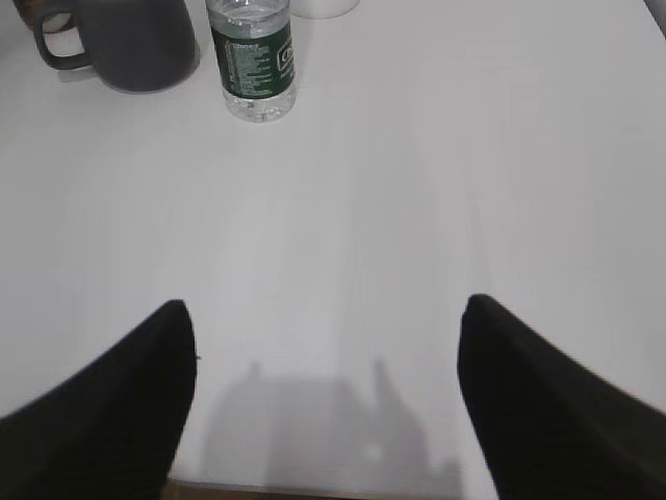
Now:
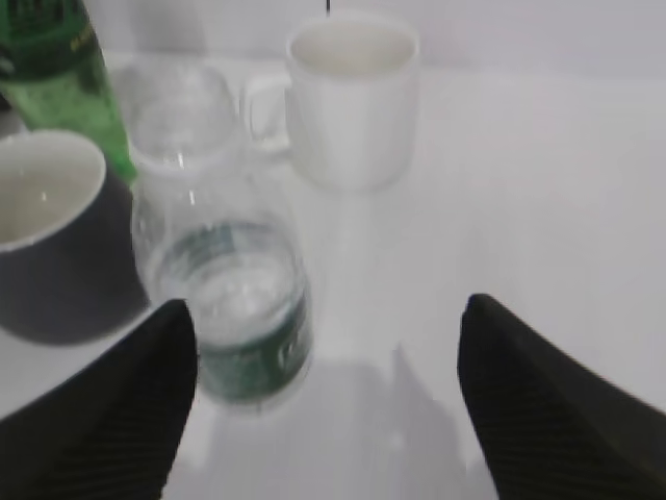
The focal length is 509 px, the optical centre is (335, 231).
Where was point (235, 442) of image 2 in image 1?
[252, 129]
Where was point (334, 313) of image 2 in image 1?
[307, 78]
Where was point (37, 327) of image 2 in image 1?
[133, 73]
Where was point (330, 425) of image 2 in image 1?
[305, 122]
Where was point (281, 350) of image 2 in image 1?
[279, 52]
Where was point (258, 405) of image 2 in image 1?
[265, 103]
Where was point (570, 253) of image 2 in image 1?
[450, 50]
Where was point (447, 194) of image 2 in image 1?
[379, 24]
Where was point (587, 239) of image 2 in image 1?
[461, 43]
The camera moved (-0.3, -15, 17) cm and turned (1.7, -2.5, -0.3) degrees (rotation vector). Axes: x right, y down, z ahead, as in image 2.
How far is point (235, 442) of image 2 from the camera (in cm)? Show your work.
In image 1: (252, 129)
Lens distortion: small
With the camera's turn undone = (252, 129) rotated by (-1.7, 2.5, 0.3) degrees = (276, 145)
Disparity in y = 145 − 442 = -297 px
Pixels from centre = 145 − 231 = -86 px
Depth = (focal length × move down − pixels from centre × move ahead) / disparity = (509 × (-15) − (-86) × 17) / (-297) = (-7635 − (-1462)) / (-297) = -6173 / (-297) = 20.8 cm
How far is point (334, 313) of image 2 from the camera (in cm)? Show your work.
In image 1: (307, 78)
Lens distortion: small
With the camera's turn undone = (307, 78) rotated by (-1.7, 2.5, 0.3) degrees = (330, 94)
Disparity in y = 94 − 313 = -219 px
Pixels from centre = 94 − 231 = -137 px
Depth = (focal length × move down − pixels from centre × move ahead) / disparity = (509 × (-15) − (-137) × 17) / (-219) = (-7635 − (-2329)) / (-219) = -5306 / (-219) = 24.2 cm
